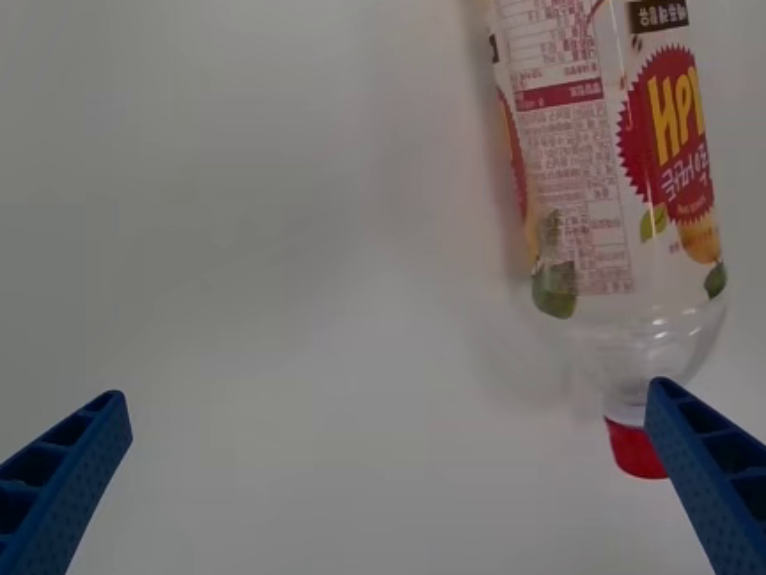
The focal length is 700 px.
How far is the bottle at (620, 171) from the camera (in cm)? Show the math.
Actual size ≈ 6.4 cm
Edge pixels: (517, 189), (708, 157)
Apparent size = √((708 − 517)² + (189 − 157)²) = 194 px
Distance from the camera = focal length × actual size / apparent size = 700 × 6.4 / 194 = 23.1 cm
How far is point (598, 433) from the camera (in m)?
0.29
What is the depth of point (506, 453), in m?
0.28
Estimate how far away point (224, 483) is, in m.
0.24
